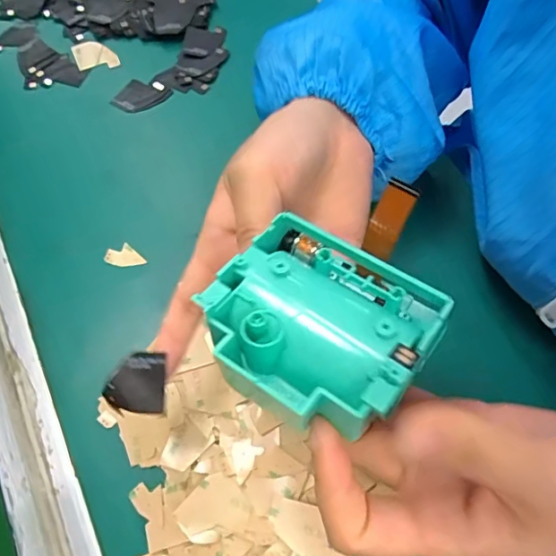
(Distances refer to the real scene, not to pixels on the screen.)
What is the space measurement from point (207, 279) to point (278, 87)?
0.112 m

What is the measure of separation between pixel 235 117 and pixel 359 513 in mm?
314

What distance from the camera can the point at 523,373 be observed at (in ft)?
1.015

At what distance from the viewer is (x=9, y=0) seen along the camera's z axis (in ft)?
1.424

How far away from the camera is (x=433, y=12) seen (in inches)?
12.92

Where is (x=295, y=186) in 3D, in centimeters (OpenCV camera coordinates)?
(0.8, -4.1, 22.4)

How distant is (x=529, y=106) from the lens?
23.9cm

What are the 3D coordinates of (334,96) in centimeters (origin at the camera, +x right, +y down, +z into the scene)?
(2.9, -9.2, 25.0)

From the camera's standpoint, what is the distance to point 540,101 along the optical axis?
233 mm

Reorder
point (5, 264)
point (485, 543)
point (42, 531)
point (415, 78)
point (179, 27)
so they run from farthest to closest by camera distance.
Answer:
point (179, 27) > point (5, 264) > point (415, 78) > point (42, 531) > point (485, 543)

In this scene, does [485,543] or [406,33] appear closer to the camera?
[485,543]

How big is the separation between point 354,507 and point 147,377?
11.8 cm

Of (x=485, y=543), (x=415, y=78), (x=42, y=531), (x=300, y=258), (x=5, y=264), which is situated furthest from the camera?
(x=5, y=264)

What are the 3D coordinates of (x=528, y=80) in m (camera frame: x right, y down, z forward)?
(0.120, -0.095, 0.237)

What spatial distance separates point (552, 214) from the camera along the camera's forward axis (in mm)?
225

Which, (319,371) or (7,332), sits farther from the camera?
(7,332)

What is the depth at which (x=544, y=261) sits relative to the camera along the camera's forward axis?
236mm

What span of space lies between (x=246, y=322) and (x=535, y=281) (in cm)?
15.7

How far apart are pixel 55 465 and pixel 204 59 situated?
0.311 m

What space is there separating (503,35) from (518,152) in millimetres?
57

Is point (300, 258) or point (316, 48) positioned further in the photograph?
point (316, 48)

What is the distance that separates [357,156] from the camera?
0.804 feet

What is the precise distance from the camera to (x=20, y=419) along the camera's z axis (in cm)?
28.8
